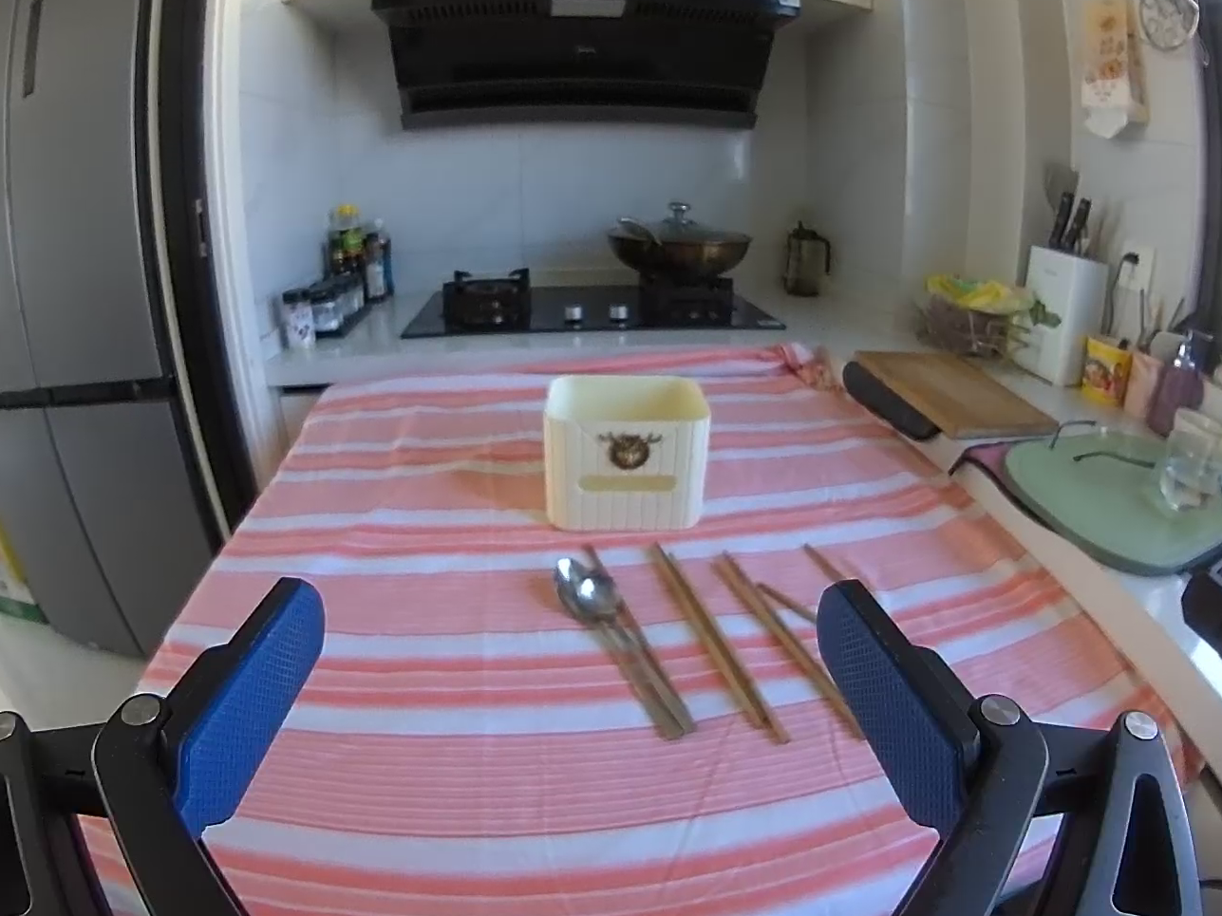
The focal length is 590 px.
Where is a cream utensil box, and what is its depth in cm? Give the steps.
Location: (623, 441)
Opposite edges: (544, 452), (708, 454)
Size in pixels = √((708 − 544)² + (454 − 452)²) = 164 px
Real size ≈ 15.8 cm
Depth = focal length × real size / size in pixels = 590 × 15.8 / 164 = 56.8 cm
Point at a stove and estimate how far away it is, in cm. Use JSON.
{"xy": [470, 304], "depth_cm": 119.1}
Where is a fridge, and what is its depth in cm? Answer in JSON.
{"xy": [80, 428], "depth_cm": 93.0}
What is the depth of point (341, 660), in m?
0.418
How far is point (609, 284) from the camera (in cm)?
154.4
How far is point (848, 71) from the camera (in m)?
1.113
